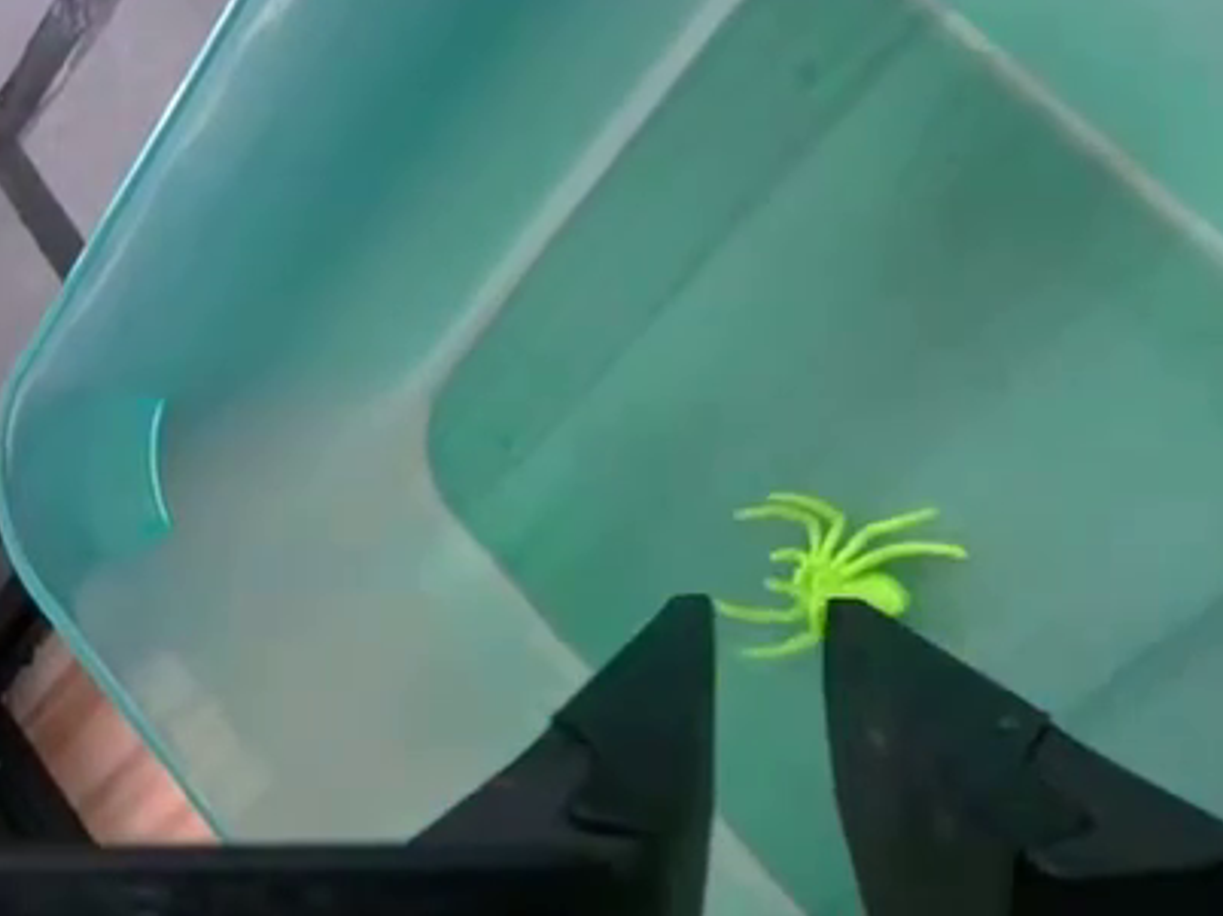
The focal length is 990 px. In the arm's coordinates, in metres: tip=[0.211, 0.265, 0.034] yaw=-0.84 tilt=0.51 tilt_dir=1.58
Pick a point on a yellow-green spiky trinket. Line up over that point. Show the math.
Yellow-green spiky trinket: pixel (841, 558)
Where the gripper would land: (846, 596)
Gap right in the image: about -0.001 m
Gap up in the image: about 0.005 m
Image right, in the arm's axes = (cos(yaw), sin(yaw)) = (cos(-0.84), sin(-0.84)) = (0.667, -0.745)
Image up, in the arm's axes = (-sin(yaw), cos(yaw)) = (0.745, 0.667)
Move = gap right * image right + gap up * image up = -0.001 * (0.667, -0.745) + 0.005 * (0.745, 0.667) = (0.003, 0.004) m
Goal = tip + move = (0.211, 0.265) + (0.003, 0.004) = (0.214, 0.269) m
Distance to move = sqrt(0.003^2 + 0.004^2) = 0.005 m
Already lined up (within 0.02 m)? 0.005 < 0.02, so yes
